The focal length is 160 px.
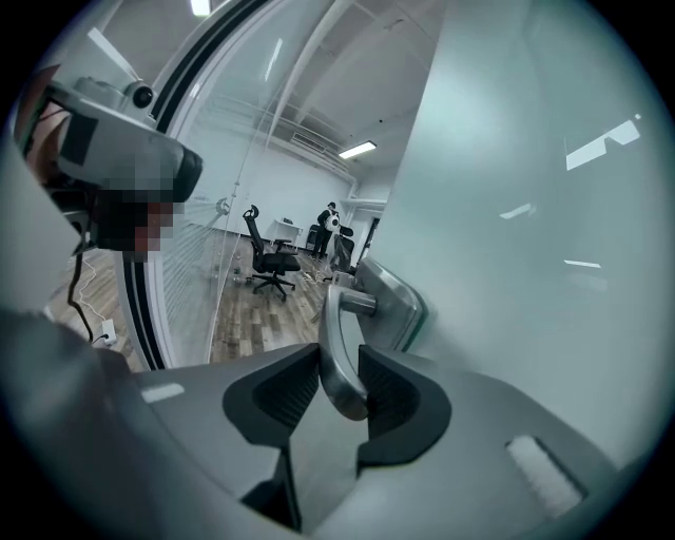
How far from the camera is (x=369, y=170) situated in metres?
4.456

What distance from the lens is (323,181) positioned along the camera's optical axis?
4326 millimetres

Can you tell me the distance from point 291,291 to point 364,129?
3.570 m

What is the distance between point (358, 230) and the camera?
4.655 meters

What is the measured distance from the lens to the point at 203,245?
2.508 feet

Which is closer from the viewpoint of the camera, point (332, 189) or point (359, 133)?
point (359, 133)

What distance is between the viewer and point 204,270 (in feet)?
2.868

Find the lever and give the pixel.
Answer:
[336,344]

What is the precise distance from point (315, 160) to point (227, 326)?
14.484 ft

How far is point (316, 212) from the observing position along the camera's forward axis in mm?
4510

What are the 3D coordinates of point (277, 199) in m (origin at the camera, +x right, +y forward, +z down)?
(-1.648, 3.931, -1.820)

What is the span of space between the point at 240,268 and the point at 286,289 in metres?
0.838

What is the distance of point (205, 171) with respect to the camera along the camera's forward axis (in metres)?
0.518

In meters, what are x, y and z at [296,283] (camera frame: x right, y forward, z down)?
(-0.712, 2.610, 0.261)

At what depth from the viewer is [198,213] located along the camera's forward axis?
1.951ft

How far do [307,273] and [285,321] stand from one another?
4.984 feet

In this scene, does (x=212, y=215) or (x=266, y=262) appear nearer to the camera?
(x=212, y=215)

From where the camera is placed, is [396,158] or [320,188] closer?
[396,158]
